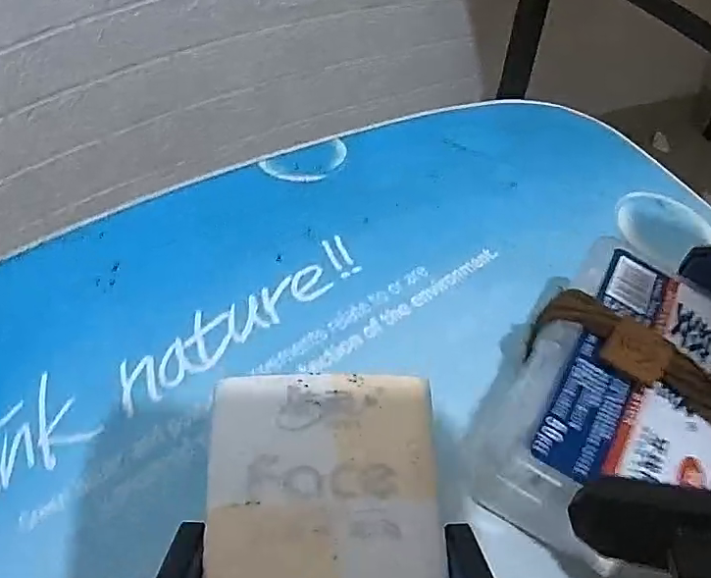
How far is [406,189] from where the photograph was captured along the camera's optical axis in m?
0.20

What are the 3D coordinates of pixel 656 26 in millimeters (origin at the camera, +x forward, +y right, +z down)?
(1072, 632, -573)

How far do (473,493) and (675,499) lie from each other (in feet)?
0.16

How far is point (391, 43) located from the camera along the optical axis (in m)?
0.77

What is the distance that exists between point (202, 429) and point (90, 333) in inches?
1.85

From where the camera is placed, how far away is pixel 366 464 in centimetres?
11.3

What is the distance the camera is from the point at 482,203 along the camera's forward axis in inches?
7.94

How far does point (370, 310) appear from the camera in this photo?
166mm

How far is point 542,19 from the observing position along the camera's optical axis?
71.5cm

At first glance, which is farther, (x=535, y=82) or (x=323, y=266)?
(x=535, y=82)

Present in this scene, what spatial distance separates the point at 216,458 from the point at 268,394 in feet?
0.06

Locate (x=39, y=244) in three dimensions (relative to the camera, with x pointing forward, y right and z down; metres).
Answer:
(0.179, -0.103, -0.018)

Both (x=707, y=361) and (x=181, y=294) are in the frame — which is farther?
(x=181, y=294)

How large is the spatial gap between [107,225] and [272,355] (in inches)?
3.10

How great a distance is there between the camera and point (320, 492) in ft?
0.35

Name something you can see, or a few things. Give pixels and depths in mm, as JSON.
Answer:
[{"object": "tissue pack", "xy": [325, 528], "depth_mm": 103}, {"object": "table", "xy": [82, 356], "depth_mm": 150}]

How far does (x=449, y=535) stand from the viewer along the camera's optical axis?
107mm

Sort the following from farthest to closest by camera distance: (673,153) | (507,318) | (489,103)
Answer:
(673,153), (489,103), (507,318)
